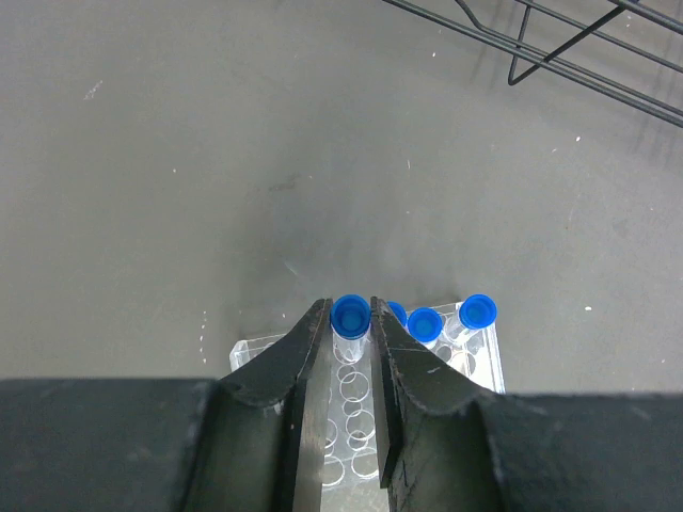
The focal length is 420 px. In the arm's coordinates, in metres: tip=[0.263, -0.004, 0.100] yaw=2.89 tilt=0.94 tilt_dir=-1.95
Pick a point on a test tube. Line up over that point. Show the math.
Test tube: at (350, 314)
Where the gripper would land: (349, 310)
Offset right in the image ≈ -0.003 m
Offset up in the image ≈ -0.001 m
Image right, in the arm's axes = (cos(yaw), sin(yaw)) = (cos(2.89), sin(2.89)) = (-0.969, 0.249)
Image up, in the arm's axes = (-sin(yaw), cos(yaw)) = (-0.249, -0.969)
Move = offset right * image right + offset up * image up = -0.003 * (-0.969, 0.249) + (-0.001) * (-0.249, -0.969) = (0.003, 0.000) m
Target = tip + move = (0.263, -0.004) + (0.003, 0.000) = (0.266, -0.004) m
Length of the move = sqrt(0.003^2 + 0.000^2) = 0.003 m
Lined up before the move (within 0.02 m)? 0.003 < 0.02, so yes
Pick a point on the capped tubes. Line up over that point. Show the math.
Capped tubes: at (425, 323)
Where the gripper would land: (349, 310)
Offset right in the image ≈ 0.028 m
Offset up in the image ≈ -0.005 m
Image right, in the arm's axes = (cos(yaw), sin(yaw)) = (cos(2.89), sin(2.89)) = (-0.969, 0.249)
Image up, in the arm's axes = (-sin(yaw), cos(yaw)) = (-0.249, -0.969)
Move = offset right * image right + offset up * image up = 0.028 * (-0.969, 0.249) + (-0.005) * (-0.249, -0.969) = (-0.026, 0.012) m
Target = tip + move = (0.263, -0.004) + (-0.026, 0.012) = (0.237, 0.008) m
Length of the move = sqrt((-0.026)^2 + 0.012^2) = 0.029 m
Lined up before the move (within 0.02 m)? 0.029 >= 0.02, so no
